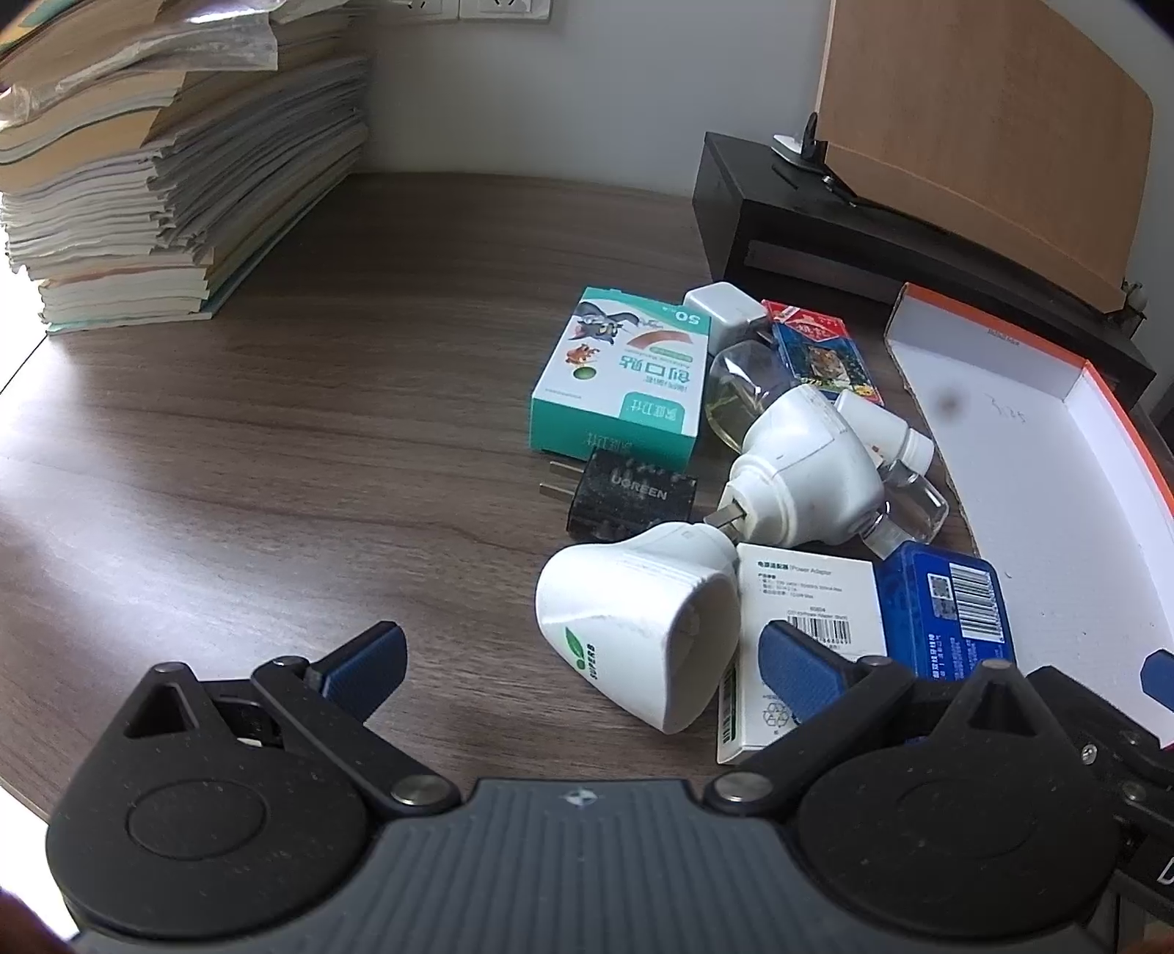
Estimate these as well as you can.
Q1. To grasp the green plaster box near (624,368), what opening width is needed? Tell me briefly.
A1. roughly 71 mm

Q2. In three-dimensional space, how far apart are the black charger near (632,500) and the blue case near (947,617)? Tell me briefly.
A2. About 133 mm apart.

Q3. Estimate, in the real 3D scene, the distance from the orange-edged box lid near (1028,470) to the wooden worktop near (294,441). Tell me briefly.
A3. About 442 mm apart.

